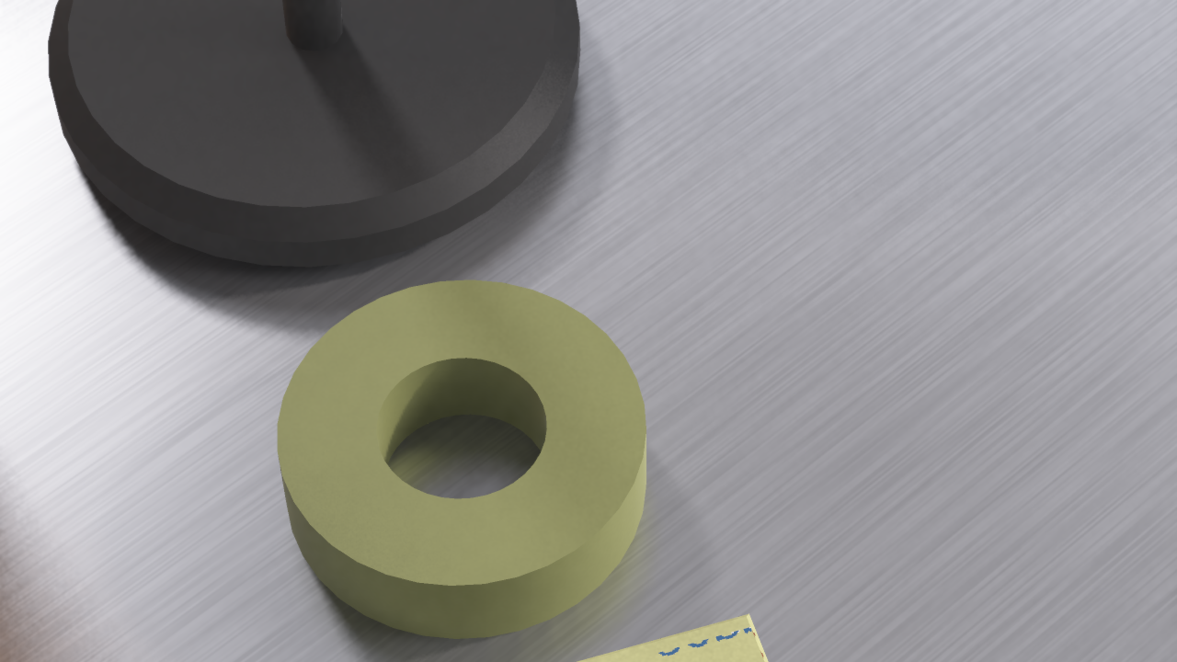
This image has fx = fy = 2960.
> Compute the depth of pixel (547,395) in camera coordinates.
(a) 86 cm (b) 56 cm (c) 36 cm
(b) 56 cm
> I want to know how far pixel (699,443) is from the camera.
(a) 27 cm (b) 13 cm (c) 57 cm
(c) 57 cm
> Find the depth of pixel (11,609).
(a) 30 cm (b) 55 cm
(b) 55 cm
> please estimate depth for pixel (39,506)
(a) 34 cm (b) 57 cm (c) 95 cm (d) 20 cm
(b) 57 cm
